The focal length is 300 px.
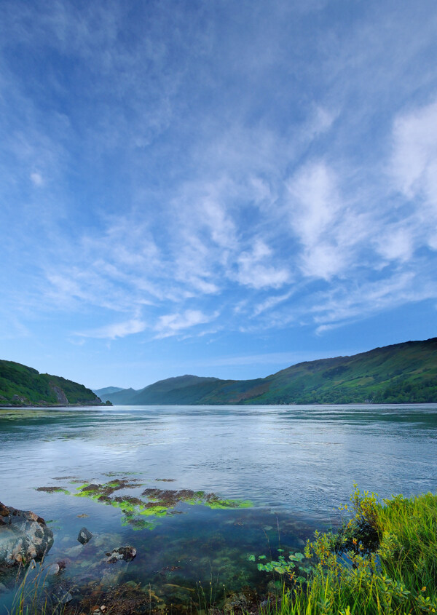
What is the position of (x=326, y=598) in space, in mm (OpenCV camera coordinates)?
(2073, 5585, 5797)

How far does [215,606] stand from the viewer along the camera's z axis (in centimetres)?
789

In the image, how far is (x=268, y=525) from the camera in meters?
13.3

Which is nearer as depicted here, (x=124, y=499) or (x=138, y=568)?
(x=138, y=568)

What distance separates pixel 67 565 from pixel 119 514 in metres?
5.16

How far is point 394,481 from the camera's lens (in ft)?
64.4

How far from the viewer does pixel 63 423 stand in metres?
76.1

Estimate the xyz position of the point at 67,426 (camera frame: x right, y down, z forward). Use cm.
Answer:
(-3246, 2565, 6494)

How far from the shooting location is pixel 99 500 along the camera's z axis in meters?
16.8

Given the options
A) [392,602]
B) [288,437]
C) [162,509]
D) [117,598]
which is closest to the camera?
[392,602]

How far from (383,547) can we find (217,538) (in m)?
6.38

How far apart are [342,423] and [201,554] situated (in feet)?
239

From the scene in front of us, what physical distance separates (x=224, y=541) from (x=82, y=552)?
522 cm

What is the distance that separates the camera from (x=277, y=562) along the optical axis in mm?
9766

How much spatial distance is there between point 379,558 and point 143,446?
1375 inches

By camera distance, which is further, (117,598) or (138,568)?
(138,568)

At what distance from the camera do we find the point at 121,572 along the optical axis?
9.43 metres

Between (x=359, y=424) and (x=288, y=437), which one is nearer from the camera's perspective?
(x=288, y=437)

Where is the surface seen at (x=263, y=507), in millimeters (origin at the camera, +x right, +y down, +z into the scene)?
(2327, 10407, 15711)

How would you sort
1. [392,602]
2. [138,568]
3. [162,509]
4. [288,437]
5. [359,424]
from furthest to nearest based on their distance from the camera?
1. [359,424]
2. [288,437]
3. [162,509]
4. [138,568]
5. [392,602]

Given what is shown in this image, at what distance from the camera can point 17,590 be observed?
8.48 m

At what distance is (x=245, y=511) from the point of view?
15266 millimetres

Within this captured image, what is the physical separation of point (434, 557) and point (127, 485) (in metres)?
18.0
